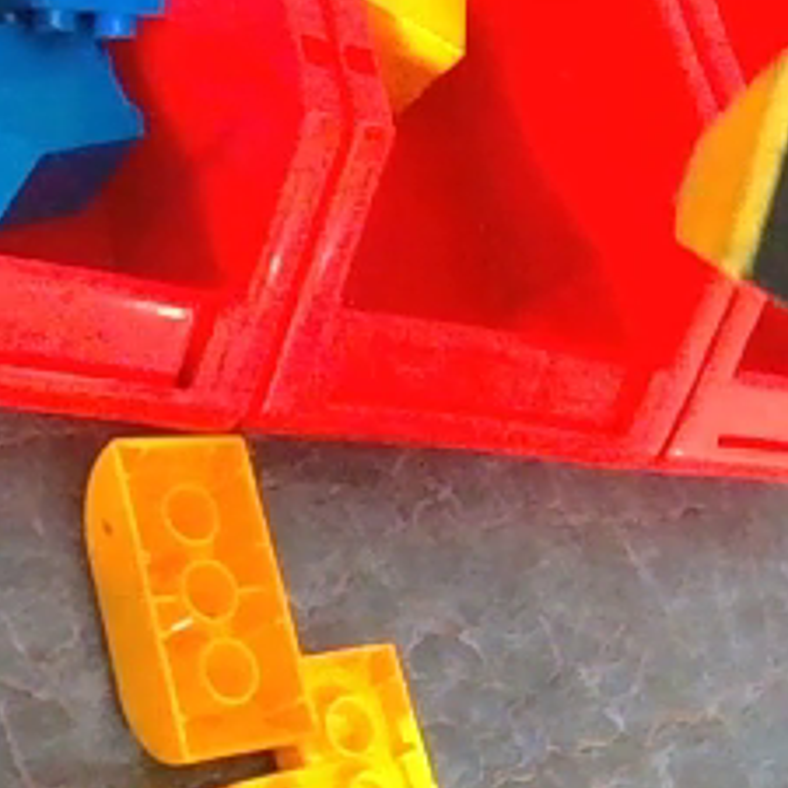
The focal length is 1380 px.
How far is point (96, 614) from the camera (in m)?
0.279
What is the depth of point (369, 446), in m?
0.337
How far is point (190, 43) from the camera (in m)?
0.294
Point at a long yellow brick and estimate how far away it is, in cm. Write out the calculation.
Position in the image: (190, 607)
Opposite edges: (151, 439), (230, 754)
Apparent span = √((230 - 151)² + (754 - 439)²) = 325 px
True span ≈ 6.3 cm
Distance from the camera = focal length · true span / apparent span = 1380 · 6.3 / 325 = 26.8 cm
